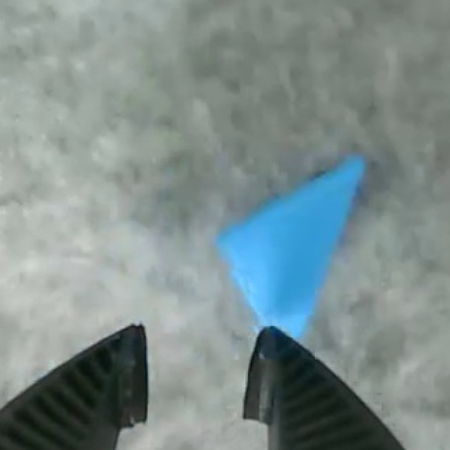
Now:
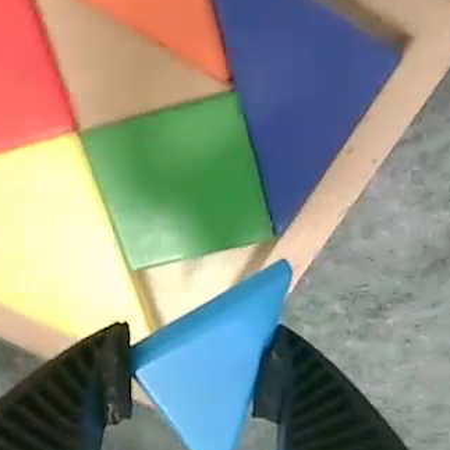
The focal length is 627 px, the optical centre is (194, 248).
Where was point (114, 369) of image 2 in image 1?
on the gripper
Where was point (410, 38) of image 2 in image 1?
out of view
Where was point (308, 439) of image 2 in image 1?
on the gripper
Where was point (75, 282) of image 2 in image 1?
out of view
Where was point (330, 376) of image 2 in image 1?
on the gripper
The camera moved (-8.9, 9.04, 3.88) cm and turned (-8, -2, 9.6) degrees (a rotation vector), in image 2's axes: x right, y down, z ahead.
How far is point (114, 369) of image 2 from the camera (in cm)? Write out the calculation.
Match in image 1: it moves with the camera, so can't triangulate
Depth ≈ 11.1 cm
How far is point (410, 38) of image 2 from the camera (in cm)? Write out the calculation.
Match in image 1: out of view, so can't triangulate
Depth ≈ 13.1 cm
